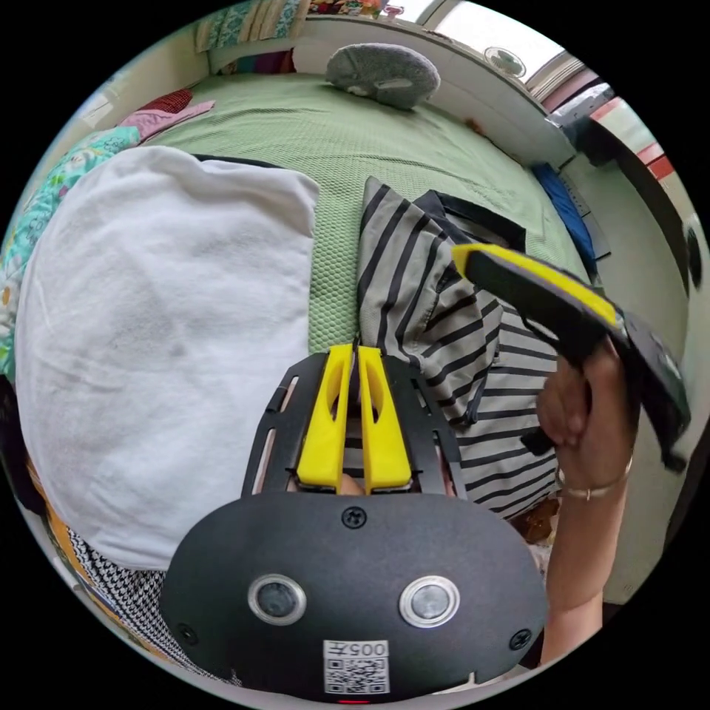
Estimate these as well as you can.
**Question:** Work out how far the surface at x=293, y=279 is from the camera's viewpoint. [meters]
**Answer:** 0.170 meters

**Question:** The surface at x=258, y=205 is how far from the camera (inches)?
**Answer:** 5.4 inches

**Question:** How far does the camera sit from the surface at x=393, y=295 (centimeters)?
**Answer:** 24.5 centimeters

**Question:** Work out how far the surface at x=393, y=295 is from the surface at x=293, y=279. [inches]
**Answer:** 4.9 inches

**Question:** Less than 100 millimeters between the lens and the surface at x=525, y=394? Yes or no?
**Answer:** no

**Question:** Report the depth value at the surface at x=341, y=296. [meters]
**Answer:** 0.247 meters

